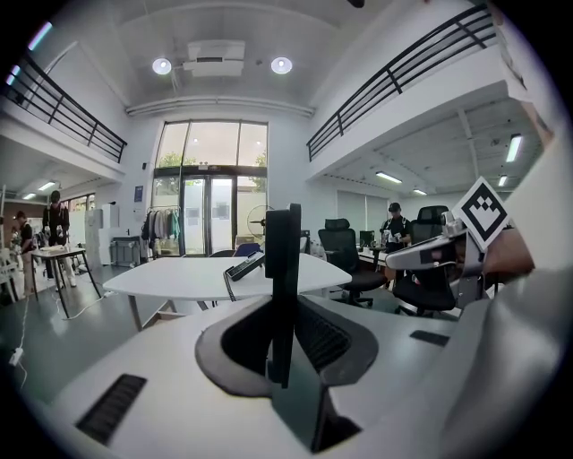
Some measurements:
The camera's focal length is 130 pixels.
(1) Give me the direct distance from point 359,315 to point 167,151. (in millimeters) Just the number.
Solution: 5353
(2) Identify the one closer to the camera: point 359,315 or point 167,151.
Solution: point 359,315
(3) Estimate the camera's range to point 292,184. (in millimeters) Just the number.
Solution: 4038
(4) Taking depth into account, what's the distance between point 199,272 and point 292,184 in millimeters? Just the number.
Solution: 3841
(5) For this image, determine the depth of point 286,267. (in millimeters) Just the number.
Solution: 94
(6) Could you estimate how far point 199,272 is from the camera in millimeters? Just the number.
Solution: 634
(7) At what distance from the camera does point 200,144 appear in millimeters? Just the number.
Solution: 3418
